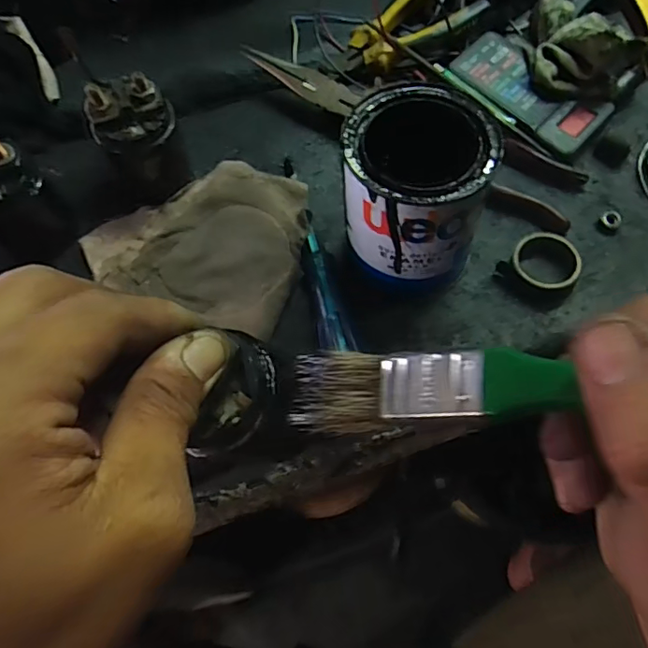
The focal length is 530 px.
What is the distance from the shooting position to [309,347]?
341 mm

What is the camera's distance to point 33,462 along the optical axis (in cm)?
12.3

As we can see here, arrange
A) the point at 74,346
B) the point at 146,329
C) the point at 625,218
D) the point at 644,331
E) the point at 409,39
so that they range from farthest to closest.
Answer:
the point at 409,39 > the point at 625,218 > the point at 146,329 > the point at 74,346 > the point at 644,331

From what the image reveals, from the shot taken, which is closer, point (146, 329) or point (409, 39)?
point (146, 329)

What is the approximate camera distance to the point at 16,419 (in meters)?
0.121

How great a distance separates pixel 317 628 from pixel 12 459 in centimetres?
95.7

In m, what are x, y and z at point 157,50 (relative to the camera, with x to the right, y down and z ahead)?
(-0.135, -0.226, 0.439)

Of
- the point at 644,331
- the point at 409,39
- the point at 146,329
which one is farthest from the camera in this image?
the point at 409,39

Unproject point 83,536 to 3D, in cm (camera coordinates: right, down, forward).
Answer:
(-5.3, 4.7, 12.8)

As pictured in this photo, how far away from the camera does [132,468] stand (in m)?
0.145

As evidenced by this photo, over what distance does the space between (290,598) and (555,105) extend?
88.9 cm

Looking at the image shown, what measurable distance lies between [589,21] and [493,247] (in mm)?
190

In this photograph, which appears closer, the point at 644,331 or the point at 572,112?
the point at 644,331

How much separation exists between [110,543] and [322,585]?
0.914m

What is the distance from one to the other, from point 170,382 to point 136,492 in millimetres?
38

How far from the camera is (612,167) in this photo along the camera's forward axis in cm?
37.6

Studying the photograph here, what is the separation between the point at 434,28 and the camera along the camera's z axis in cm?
39.4

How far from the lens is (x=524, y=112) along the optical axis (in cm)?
37.6

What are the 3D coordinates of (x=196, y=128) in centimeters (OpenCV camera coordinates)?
(-9.6, -15.1, 41.2)

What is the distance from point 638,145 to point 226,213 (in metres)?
0.313

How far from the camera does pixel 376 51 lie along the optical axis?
400mm

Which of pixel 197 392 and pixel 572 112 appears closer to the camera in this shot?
pixel 197 392

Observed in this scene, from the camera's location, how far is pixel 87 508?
133 millimetres
